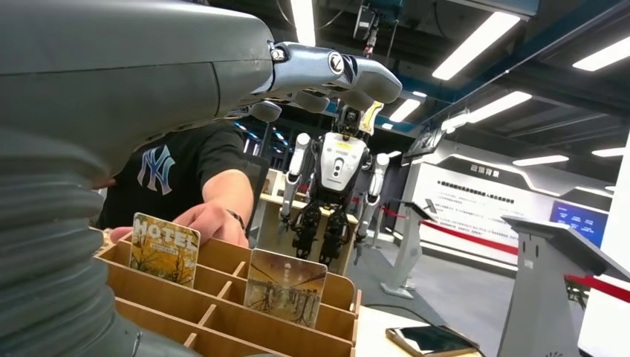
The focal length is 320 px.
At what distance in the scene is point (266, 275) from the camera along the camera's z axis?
0.782 feet

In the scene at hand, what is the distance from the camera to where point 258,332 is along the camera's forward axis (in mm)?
229

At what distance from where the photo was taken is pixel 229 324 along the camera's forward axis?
0.229 m

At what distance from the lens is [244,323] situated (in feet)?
0.750

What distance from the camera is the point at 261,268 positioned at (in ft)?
0.781

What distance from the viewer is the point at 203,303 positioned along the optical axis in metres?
0.232

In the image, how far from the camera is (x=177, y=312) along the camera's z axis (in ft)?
0.766

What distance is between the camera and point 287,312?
239 mm

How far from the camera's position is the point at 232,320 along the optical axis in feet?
0.751
